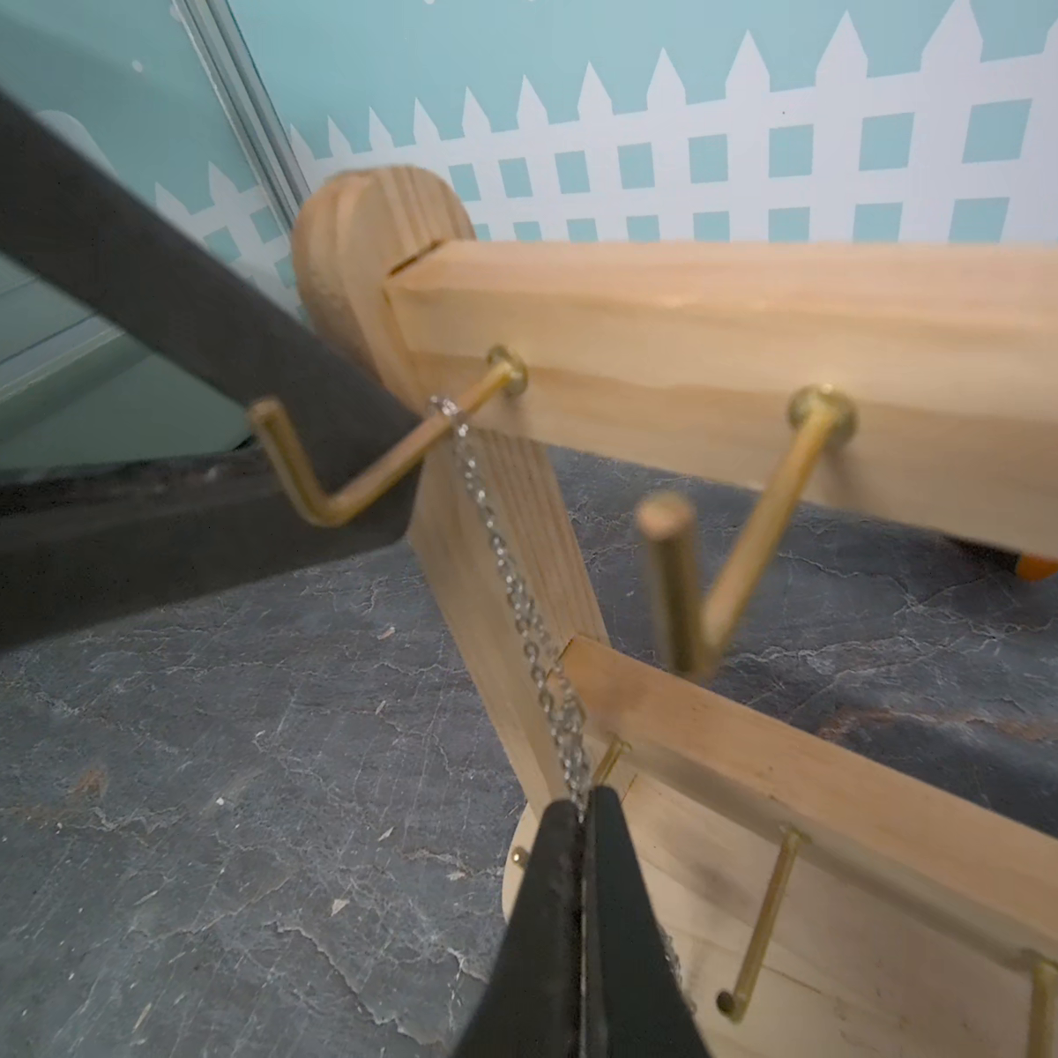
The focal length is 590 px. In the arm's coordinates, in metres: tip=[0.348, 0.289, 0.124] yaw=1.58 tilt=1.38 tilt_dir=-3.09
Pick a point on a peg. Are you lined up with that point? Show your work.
Peg: at (404, 458)
Going straight down, the gripper lands at: (670, 1053)
Error right in the picture ≈ -0.011 m
Error up in the picture ≈ 0.021 m
Picture right, in the arm's axes = (cos(yaw), sin(yaw)) = (cos(1.58), sin(1.58)) = (-0.009, 1.000)
Picture up, in the arm's axes = (-sin(yaw), cos(yaw)) = (-1.000, -0.009)
Move = error right × picture right + error up × picture up = -0.011 × (-0.009, 1.000) + 0.021 × (-1.000, -0.009) = (-0.021, -0.011) m
Goal = tip + move = (0.348, 0.289) + (-0.021, -0.011) = (0.327, 0.278) m
Length of the move = √((-0.021)² + (-0.011)²) = 0.024 m
Lined up (within 0.02 m)? 0.024 ≥ 0.02, so no
